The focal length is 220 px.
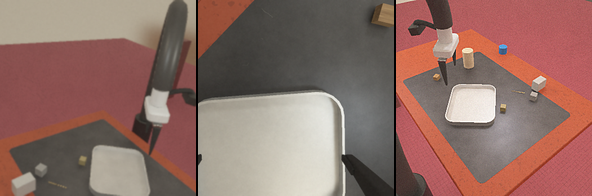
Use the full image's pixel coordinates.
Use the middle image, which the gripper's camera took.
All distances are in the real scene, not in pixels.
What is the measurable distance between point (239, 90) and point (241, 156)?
94mm

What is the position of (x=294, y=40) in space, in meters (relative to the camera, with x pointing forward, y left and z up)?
(0.285, 0.002, 0.076)

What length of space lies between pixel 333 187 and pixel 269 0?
0.276 meters

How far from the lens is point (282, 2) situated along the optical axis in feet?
0.902

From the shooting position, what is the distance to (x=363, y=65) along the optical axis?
30.5 cm

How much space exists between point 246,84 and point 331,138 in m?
0.142

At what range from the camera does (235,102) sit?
28.6 cm

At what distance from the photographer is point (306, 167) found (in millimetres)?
318

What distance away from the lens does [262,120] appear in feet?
0.971

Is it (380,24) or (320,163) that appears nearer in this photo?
(380,24)

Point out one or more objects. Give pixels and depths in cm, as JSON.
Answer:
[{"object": "block", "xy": [386, 15], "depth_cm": 27.9}, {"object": "tray", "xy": [268, 145], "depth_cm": 30.4}]

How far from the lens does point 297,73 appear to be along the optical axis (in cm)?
29.4

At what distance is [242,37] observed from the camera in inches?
10.84

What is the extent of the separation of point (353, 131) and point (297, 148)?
3.25 inches

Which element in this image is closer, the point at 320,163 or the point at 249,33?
the point at 249,33

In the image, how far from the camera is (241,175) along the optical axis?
307 millimetres

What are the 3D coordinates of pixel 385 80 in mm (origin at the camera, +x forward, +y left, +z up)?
(313, -120, 23)
